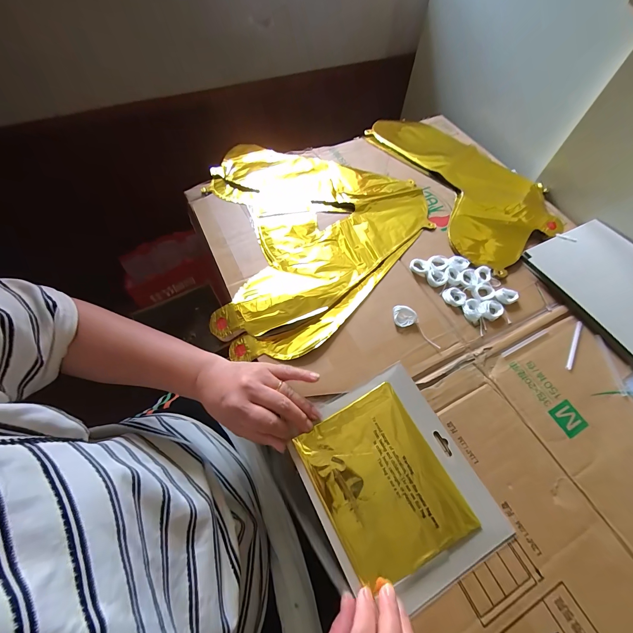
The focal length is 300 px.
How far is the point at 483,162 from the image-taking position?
0.596m

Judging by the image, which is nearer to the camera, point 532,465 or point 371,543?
point 371,543

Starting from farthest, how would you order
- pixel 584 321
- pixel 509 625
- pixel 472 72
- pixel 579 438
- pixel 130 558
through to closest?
1. pixel 472 72
2. pixel 584 321
3. pixel 579 438
4. pixel 509 625
5. pixel 130 558

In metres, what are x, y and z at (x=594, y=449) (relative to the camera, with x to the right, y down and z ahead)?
(0.311, 0.149, 0.333)

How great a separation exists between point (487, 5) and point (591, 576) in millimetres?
1278

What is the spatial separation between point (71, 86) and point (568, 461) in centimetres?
105.6

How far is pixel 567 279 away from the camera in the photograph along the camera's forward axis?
445mm

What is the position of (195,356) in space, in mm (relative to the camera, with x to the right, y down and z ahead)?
(-141, 47, 347)

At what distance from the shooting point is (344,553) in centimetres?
29.0

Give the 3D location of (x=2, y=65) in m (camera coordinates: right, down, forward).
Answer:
(-0.585, -0.467, 0.554)

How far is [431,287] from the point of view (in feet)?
1.439

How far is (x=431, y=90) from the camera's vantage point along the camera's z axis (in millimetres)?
969

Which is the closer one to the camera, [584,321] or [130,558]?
[130,558]

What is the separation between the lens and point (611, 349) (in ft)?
1.306

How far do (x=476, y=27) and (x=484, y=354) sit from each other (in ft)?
3.465

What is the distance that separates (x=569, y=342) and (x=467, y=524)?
0.278m

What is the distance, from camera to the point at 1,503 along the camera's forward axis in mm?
168

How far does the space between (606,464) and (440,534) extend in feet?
0.679

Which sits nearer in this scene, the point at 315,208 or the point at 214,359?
the point at 214,359

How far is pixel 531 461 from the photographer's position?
0.326m

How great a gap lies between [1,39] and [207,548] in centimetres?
86.9

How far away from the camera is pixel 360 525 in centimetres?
29.6

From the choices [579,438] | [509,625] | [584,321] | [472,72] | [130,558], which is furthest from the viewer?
[472,72]
